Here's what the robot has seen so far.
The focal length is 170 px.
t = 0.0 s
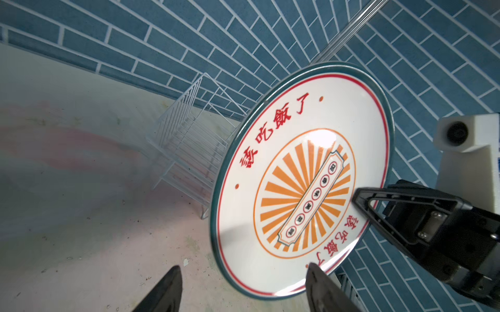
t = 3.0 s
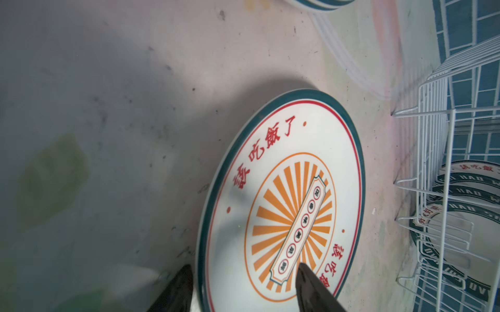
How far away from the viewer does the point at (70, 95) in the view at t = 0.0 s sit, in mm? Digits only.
310

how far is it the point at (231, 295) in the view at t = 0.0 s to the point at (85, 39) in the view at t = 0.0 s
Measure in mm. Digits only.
541

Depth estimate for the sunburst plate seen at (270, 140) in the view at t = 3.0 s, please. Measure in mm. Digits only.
109

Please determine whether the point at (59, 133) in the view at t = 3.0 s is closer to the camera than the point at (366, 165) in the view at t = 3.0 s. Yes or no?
yes

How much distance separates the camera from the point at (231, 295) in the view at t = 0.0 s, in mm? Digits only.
325

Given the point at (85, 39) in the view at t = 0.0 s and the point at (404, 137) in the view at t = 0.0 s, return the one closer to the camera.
point at (85, 39) in the view at t = 0.0 s

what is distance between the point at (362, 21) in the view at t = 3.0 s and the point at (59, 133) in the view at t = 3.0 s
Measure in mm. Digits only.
262

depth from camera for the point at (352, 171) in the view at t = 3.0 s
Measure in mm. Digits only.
181

